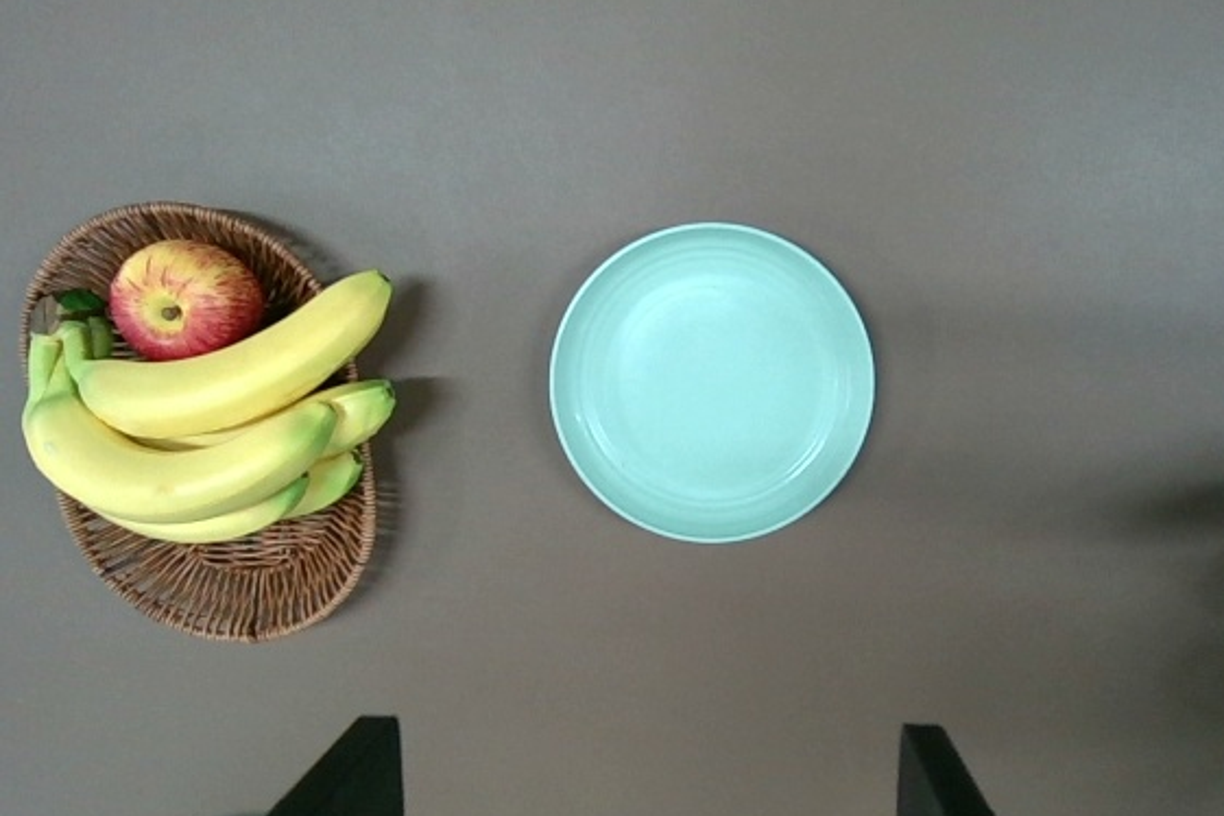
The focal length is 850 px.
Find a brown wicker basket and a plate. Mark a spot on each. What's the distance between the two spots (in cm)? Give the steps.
Brown wicker basket: pixel (249, 590), depth ≈ 57.1 cm
Plate: pixel (710, 376), depth ≈ 54.0 cm
Gap across the image ≈ 34.3 cm
Depth gap = 57.1 − 54.0 = 3.1 cm
Total distance = √(gap across the image² + depth gap²) = √(34.3² + 3.1²) = 34.4 cm
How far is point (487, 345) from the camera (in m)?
0.541
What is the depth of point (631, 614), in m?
0.586
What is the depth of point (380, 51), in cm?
49.9
